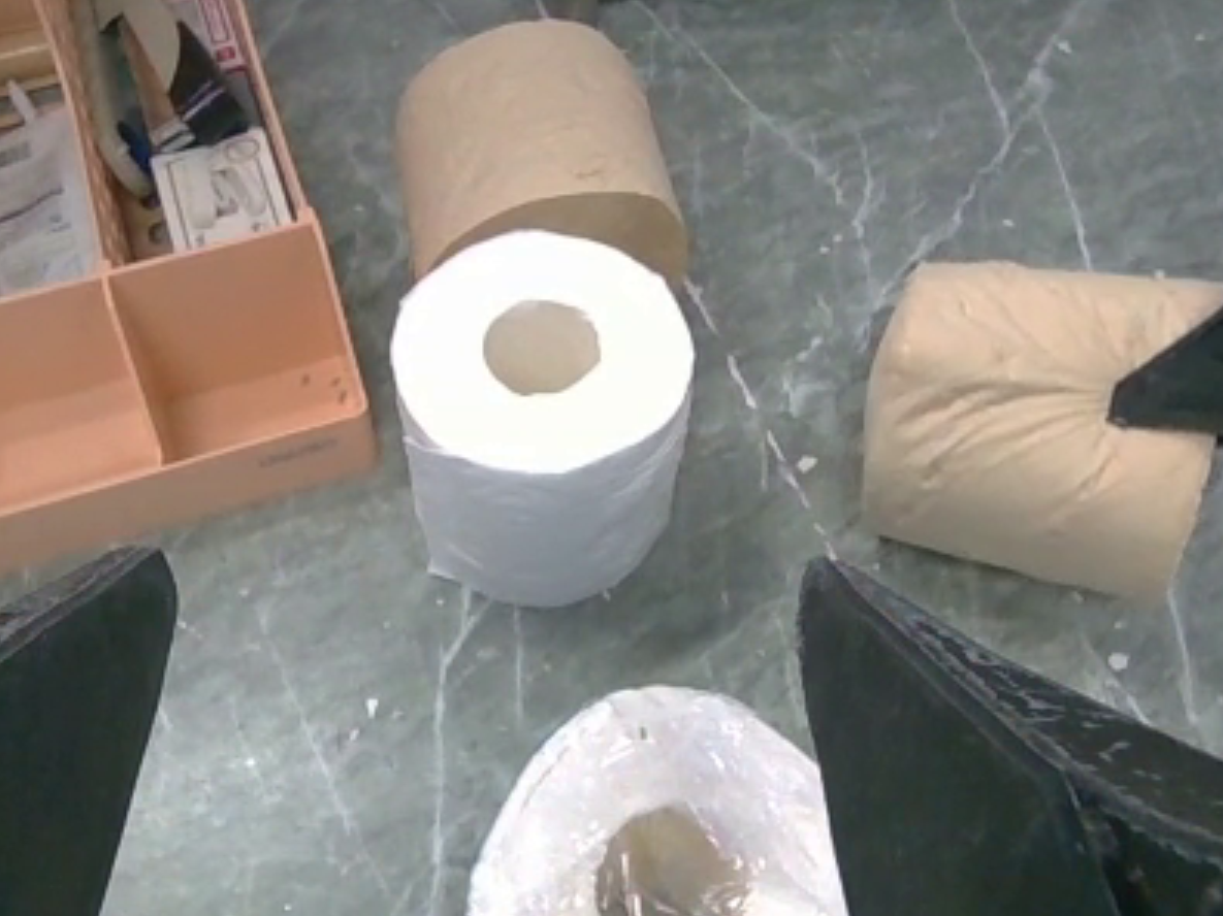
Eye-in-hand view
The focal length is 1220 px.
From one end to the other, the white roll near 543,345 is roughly 14 cm.
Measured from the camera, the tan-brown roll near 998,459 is 41 cm away.
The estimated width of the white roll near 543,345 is 9 cm.
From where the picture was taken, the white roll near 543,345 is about 43 cm away.
